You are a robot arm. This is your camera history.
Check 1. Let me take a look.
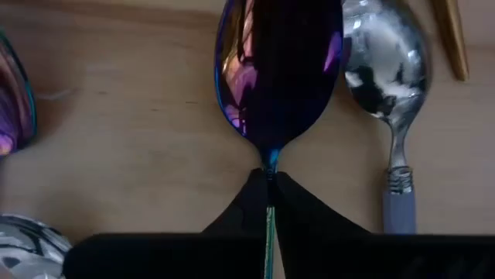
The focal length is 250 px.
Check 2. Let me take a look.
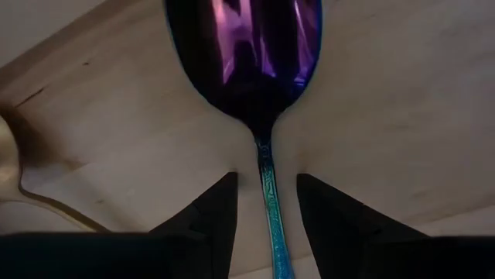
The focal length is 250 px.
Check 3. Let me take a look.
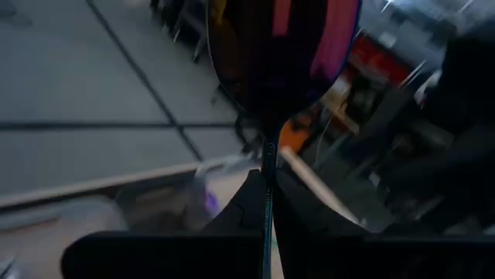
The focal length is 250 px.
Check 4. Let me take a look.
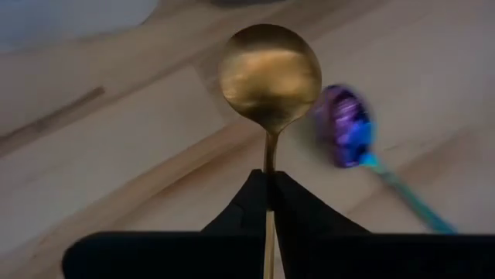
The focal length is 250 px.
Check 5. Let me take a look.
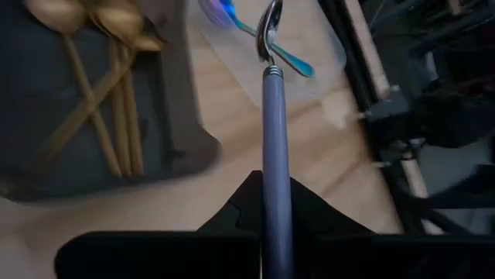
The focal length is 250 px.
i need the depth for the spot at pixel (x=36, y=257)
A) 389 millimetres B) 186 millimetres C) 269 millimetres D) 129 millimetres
B

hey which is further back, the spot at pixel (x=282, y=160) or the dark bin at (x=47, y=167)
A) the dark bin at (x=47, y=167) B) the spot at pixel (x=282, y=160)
A

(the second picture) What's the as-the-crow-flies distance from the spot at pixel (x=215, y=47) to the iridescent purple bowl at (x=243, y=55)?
9 millimetres

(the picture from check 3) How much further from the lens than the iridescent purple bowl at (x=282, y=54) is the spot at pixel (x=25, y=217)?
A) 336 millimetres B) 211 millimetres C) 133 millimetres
C

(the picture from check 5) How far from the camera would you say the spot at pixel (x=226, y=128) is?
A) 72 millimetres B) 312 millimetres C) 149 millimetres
B

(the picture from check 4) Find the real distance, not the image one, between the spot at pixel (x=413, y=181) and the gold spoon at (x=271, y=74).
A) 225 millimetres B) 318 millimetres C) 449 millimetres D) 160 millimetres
D

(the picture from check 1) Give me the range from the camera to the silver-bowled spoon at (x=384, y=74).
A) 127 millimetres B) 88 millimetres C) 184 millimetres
B

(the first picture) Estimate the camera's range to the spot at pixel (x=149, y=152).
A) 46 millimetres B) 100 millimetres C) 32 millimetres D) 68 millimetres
B

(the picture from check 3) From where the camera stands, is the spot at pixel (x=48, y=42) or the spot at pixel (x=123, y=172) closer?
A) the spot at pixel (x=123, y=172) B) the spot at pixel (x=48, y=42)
A

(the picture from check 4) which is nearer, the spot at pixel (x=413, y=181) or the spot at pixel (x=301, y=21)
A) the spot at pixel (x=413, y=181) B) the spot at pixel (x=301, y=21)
B

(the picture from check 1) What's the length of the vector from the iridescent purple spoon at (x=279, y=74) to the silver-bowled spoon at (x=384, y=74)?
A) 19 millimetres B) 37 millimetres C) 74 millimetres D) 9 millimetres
B

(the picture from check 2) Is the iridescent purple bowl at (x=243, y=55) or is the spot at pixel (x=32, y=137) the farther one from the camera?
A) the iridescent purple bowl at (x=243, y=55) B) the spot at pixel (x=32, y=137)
B

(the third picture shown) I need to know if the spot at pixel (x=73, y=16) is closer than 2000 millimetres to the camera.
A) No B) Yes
A

